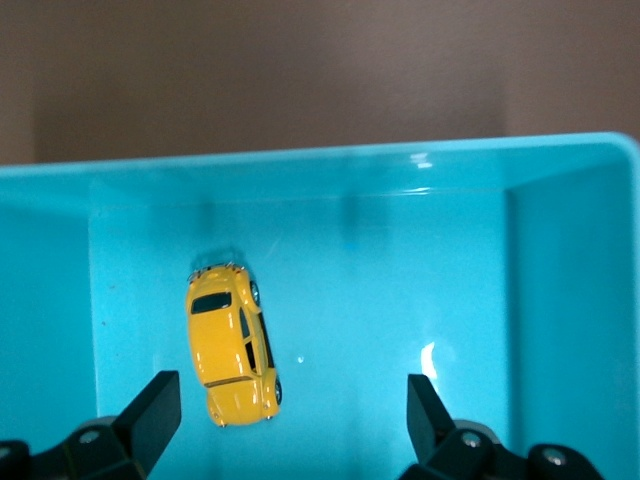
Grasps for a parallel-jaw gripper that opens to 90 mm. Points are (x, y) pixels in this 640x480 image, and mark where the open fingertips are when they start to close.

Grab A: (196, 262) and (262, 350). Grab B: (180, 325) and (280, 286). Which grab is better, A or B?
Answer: B

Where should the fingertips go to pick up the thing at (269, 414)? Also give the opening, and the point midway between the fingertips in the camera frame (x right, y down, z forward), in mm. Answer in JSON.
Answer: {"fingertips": [[173, 334], [300, 328]], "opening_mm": 87, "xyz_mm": [-58, 60, 258]}

